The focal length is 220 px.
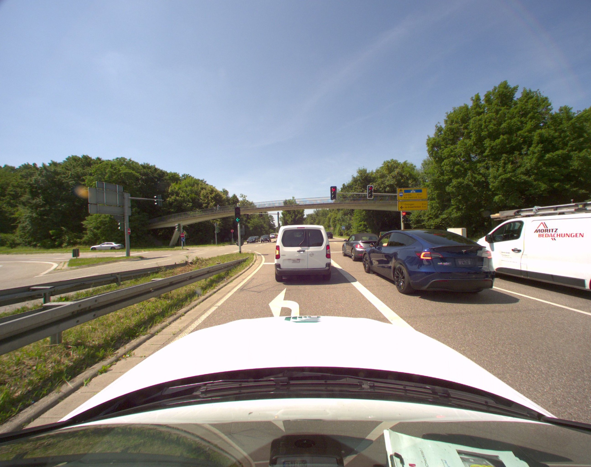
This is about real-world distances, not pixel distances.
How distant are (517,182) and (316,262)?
1971cm

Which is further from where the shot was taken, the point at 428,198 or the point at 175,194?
the point at 175,194

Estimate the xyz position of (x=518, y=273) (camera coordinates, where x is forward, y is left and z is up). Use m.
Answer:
(6.16, -6.10, -1.13)

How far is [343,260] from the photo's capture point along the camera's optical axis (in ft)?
40.1

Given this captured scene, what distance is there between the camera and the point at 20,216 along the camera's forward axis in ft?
162

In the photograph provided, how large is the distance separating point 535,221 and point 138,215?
189 feet

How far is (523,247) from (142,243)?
5424 centimetres

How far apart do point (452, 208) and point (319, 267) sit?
899 inches

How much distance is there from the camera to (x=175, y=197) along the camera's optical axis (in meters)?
50.9

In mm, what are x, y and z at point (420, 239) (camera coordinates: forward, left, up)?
(5242, -2868, -180)

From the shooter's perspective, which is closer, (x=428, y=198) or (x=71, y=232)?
(x=428, y=198)

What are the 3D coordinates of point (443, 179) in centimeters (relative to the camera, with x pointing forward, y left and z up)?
(2432, -1578, 571)

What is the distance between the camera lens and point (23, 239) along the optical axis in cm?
4795

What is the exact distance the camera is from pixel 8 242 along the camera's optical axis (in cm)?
4672

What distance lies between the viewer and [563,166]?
16.5m

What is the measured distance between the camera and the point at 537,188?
54.7 ft

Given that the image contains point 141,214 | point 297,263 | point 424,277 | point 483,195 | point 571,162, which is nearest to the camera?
point 424,277

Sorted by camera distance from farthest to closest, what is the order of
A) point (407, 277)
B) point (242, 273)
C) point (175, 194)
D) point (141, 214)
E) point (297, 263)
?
point (175, 194) → point (141, 214) → point (242, 273) → point (297, 263) → point (407, 277)

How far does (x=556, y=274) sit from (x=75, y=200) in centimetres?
6728

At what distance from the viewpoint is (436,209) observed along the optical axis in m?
25.1

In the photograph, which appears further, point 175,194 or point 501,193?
point 175,194

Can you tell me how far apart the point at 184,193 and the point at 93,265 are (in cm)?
4546

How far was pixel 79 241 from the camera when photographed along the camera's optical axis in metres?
44.7
